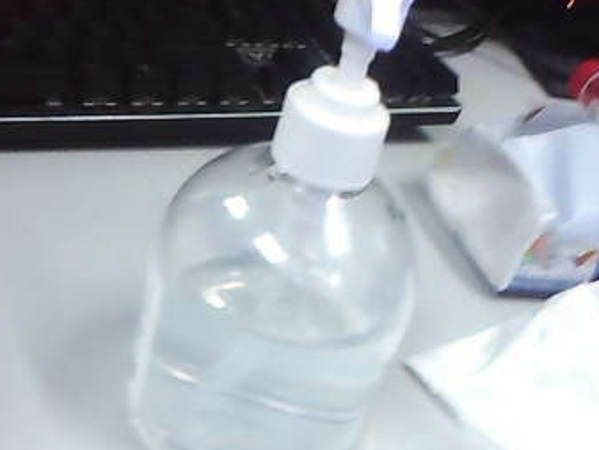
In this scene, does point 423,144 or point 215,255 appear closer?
point 215,255

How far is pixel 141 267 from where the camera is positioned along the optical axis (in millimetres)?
344

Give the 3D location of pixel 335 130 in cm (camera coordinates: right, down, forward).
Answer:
(1.0, -2.5, 21.7)

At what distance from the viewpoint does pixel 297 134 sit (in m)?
0.22

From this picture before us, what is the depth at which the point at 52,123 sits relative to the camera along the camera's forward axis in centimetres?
38.6

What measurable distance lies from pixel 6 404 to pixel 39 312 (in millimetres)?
46

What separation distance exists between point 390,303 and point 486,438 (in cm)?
10.7

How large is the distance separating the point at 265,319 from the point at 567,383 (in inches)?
7.27

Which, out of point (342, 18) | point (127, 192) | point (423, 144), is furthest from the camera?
point (423, 144)

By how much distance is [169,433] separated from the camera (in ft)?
0.82

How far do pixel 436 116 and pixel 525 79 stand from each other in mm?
198

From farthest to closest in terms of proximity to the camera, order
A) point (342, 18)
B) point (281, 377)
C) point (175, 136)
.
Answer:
point (175, 136) > point (281, 377) > point (342, 18)

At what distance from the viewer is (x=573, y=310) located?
0.35 metres

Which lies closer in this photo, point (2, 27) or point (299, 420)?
point (299, 420)

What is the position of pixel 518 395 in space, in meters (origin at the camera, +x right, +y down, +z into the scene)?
(0.093, 0.073, 0.338)

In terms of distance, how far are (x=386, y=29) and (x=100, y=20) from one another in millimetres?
273

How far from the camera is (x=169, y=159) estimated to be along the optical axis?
0.42 metres

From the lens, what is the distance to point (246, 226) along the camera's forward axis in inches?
8.82

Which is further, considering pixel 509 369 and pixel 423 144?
pixel 423 144

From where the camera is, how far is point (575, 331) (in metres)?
0.34

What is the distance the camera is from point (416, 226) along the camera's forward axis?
430 mm

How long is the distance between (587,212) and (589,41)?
0.37m

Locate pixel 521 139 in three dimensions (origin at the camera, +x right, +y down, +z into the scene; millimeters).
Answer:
(108, -42, 391)
